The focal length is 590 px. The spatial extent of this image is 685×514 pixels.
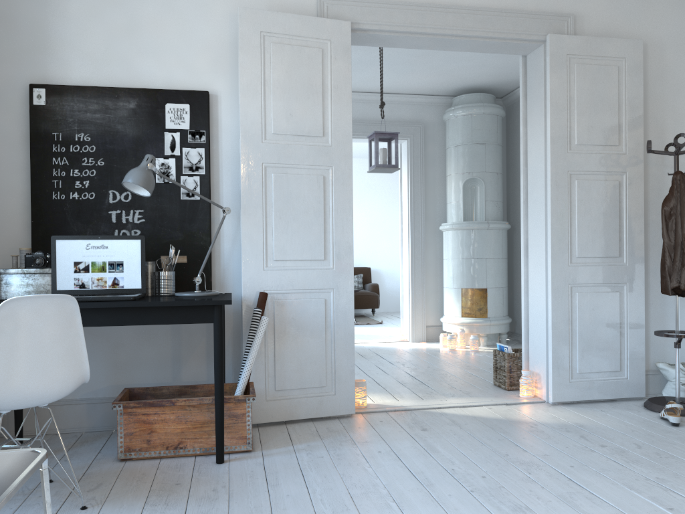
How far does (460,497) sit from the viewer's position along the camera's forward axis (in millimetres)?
2315

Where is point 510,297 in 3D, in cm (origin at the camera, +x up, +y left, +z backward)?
(-35, -197, -698)

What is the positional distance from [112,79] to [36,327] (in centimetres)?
180

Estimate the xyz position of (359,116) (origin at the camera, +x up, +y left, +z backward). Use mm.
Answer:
(1706, -193, -6698)

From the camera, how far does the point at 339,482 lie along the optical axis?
248 cm

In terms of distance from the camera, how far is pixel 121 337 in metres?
3.35

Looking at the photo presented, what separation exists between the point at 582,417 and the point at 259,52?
2.80 m

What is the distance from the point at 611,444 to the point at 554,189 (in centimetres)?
158

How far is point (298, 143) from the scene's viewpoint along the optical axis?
341 cm

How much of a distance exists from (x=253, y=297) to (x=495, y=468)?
1.54 metres

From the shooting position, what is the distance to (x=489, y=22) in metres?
3.71

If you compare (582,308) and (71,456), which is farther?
(582,308)

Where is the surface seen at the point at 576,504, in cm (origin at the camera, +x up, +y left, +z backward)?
(-90, -89, -225)

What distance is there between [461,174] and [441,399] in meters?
3.20

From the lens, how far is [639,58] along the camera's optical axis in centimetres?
385

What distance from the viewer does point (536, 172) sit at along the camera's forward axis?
12.9 feet

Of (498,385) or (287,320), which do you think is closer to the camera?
(287,320)

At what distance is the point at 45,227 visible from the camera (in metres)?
3.22

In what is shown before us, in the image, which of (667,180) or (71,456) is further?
(667,180)

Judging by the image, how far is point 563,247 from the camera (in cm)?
376

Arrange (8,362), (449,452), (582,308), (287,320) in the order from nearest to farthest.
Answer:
(8,362)
(449,452)
(287,320)
(582,308)

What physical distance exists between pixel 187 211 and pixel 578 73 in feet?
8.48

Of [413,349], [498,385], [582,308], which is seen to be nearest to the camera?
[582,308]
